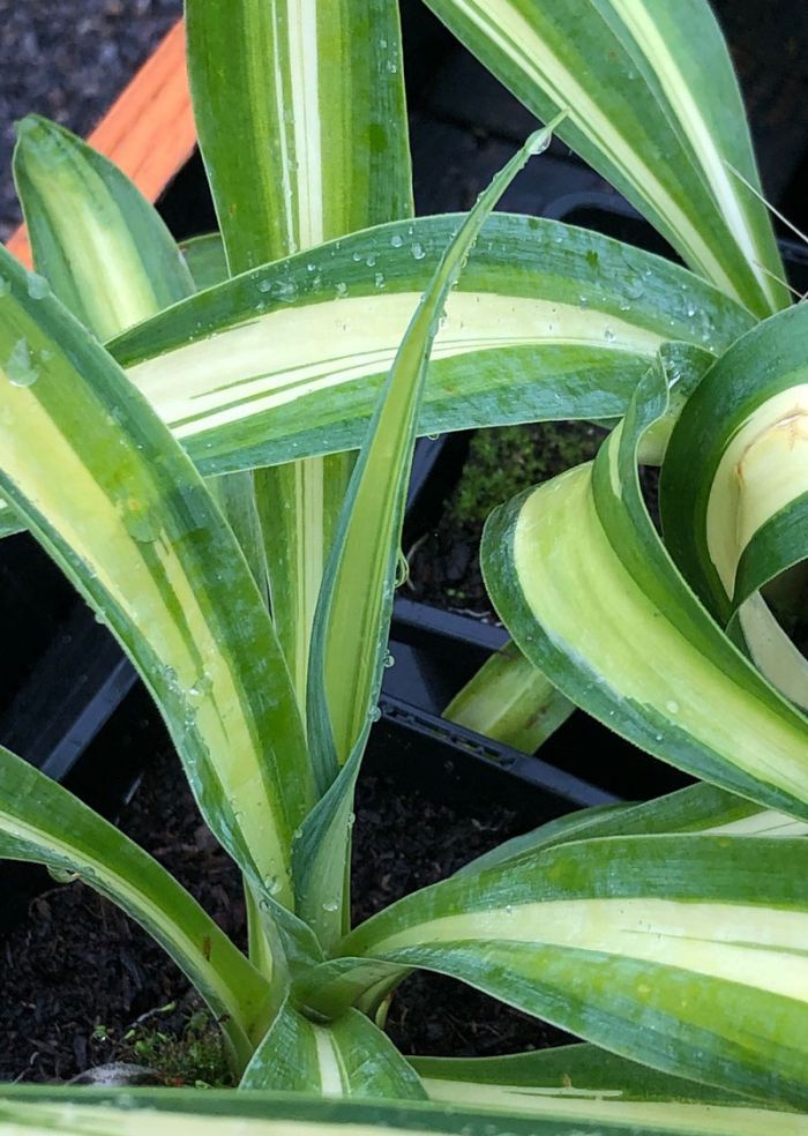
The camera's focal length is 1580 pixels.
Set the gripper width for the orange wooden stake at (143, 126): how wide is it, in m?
0.028 metres

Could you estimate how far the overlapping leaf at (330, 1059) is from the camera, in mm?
313 millimetres

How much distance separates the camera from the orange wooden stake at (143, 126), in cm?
48.2 centimetres

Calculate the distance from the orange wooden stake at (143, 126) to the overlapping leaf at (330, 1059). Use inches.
11.6 inches

